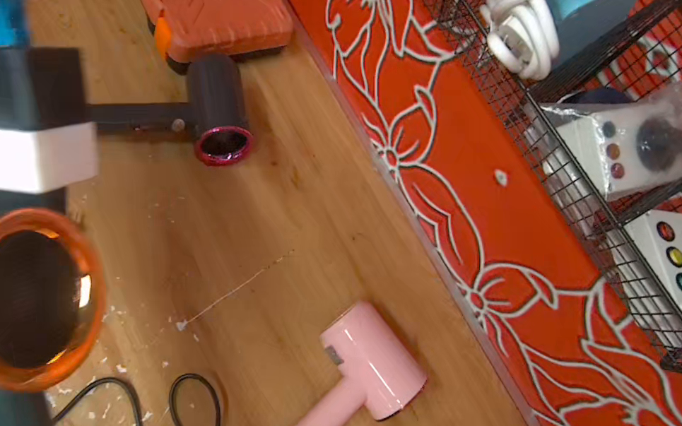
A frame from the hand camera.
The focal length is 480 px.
* **closer to viewer pixel column 379, row 187 vs pixel column 325, row 374:** Pixel column 325, row 374
* **greater camera distance (pixel column 600, row 407, pixel column 468, row 311):** Pixel column 468, row 311
* **depth of pixel column 225, row 367:** 504 millimetres
* **measured depth of pixel column 240, row 270:** 563 millimetres
* **pixel column 298, row 423 range from camera:** 489 millimetres
* **pixel column 240, row 270 to pixel column 379, row 187 dist:** 256 millimetres
* **estimated 3D distance, pixel column 298, row 423 to pixel column 225, row 367:** 99 millimetres
